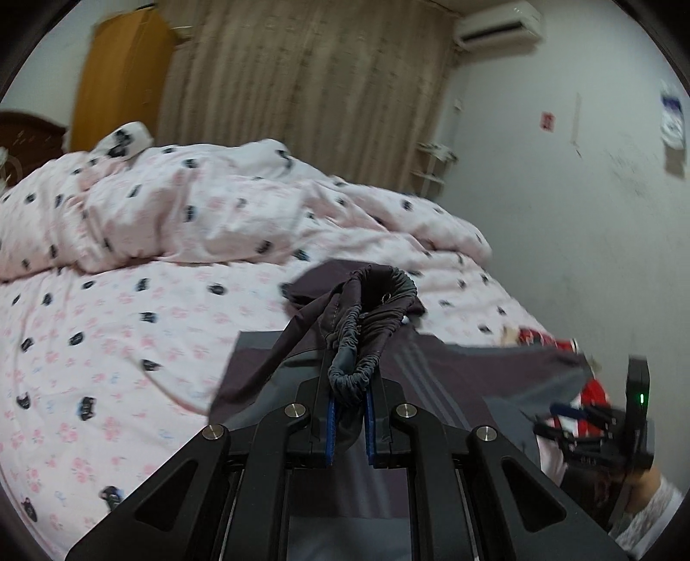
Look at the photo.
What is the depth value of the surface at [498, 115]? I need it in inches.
53.7 inches

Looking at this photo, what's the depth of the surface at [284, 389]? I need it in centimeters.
12.6 centimeters

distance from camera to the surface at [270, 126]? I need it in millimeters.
1676 millimeters

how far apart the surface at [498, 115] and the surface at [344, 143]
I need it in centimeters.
124.2 centimeters

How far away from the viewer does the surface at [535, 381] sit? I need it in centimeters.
32.0 centimeters

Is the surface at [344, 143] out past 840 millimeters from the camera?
yes

